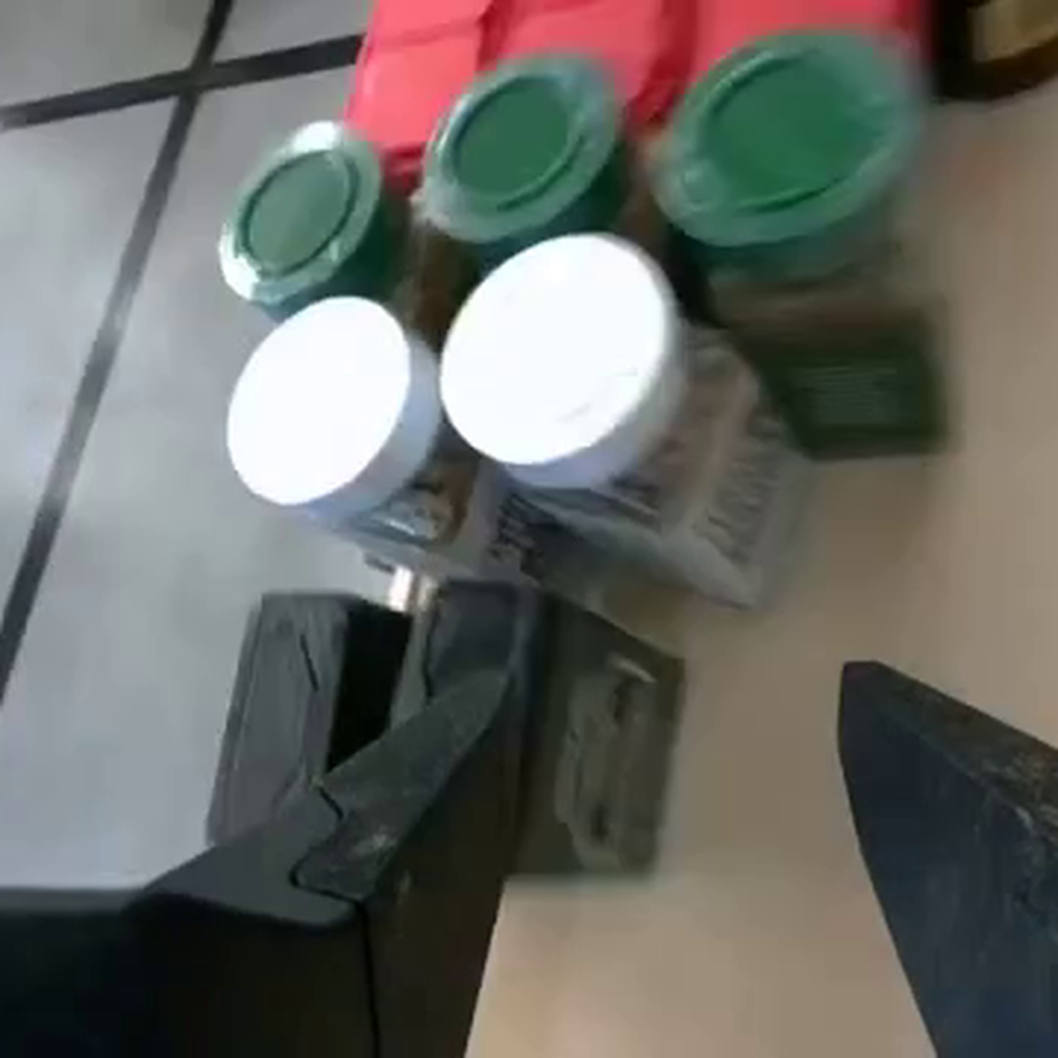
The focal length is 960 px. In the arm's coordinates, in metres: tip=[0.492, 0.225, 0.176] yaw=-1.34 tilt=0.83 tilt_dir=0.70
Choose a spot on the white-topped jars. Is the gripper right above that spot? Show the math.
White-topped jars: at (548, 365)
Going straight down, the gripper lands at: (890, 802)
Gap right in the image ≈ -0.029 m
Gap up in the image ≈ 0.062 m
Image right, in the arm's axes = (cos(yaw), sin(yaw)) = (cos(-1.34), sin(-1.34)) = (0.229, -0.973)
Image up, in the arm's axes = (-sin(yaw), cos(yaw)) = (0.973, 0.229)
Move = gap right * image right + gap up * image up = -0.029 * (0.229, -0.973) + 0.062 * (0.973, 0.229) = (0.054, 0.042) m
New position = tip + move = (0.492, 0.225) + (0.054, 0.042) = (0.546, 0.267) m
Length of the move = sqrt(0.054^2 + 0.042^2) = 0.068 m
Lined up (within 0.02 m)? 0.068 >= 0.02, so no
